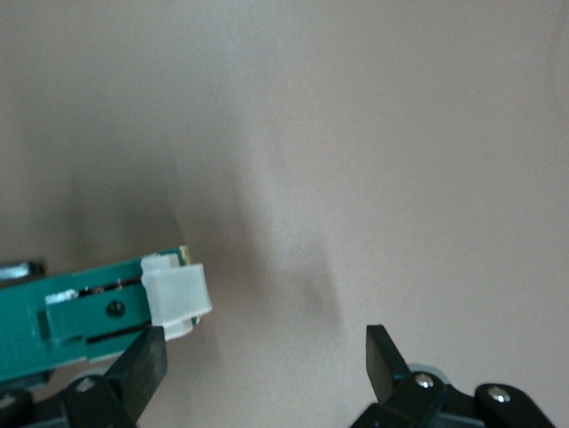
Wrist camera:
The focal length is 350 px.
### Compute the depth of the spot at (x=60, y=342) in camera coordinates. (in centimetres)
From the lens, the spot at (x=60, y=342) is about 16.8 centimetres away.

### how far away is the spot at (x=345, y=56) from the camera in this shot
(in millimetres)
From the viewpoint of this photo, the spot at (x=345, y=56) is 230 millimetres away.

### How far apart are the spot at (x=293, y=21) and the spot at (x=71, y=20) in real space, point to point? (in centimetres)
Taking depth into account, the spot at (x=293, y=21) and the spot at (x=71, y=20) are 13.6 centimetres apart.

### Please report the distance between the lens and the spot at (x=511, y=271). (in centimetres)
The depth of the spot at (x=511, y=271) is 23.6 centimetres.

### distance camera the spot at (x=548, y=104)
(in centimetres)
The spot at (x=548, y=104) lies at roughly 24.8 centimetres from the camera.

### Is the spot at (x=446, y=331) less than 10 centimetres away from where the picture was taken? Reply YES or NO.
NO

